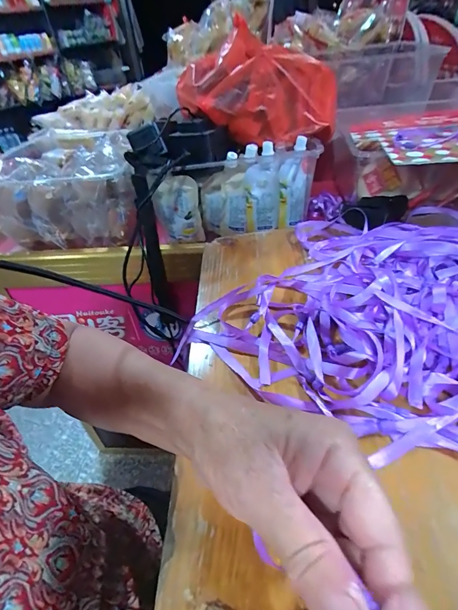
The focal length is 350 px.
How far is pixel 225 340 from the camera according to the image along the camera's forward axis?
0.361m

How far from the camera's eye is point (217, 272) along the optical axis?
46.8 centimetres

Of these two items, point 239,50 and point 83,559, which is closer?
point 83,559

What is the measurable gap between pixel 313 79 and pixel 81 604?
658 mm

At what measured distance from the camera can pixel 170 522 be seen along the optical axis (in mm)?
242

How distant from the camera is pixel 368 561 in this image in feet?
0.432

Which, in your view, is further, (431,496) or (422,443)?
(422,443)

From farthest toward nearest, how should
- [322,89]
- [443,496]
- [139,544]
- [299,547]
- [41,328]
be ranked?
[322,89] > [139,544] > [41,328] > [443,496] > [299,547]

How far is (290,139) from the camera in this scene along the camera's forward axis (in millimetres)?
551

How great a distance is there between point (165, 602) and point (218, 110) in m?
0.631

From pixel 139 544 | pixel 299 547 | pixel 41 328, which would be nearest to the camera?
pixel 299 547

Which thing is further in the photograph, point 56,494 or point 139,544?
point 139,544

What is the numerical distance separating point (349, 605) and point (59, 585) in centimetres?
22.0

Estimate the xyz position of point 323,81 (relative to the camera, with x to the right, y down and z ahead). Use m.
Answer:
(0.142, -0.335, 0.521)

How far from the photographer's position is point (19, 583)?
0.678 feet

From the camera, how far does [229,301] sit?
1.336ft

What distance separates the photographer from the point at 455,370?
0.283 metres

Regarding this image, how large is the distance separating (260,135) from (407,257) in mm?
316

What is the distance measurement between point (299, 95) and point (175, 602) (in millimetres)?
601

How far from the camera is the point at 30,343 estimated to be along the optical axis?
0.267 m

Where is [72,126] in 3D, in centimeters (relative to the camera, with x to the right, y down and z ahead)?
(-36.8, -42.0, 81.6)

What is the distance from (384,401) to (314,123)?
45.3 cm

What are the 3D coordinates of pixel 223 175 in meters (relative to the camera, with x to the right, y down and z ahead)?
(-0.009, -0.205, 0.552)
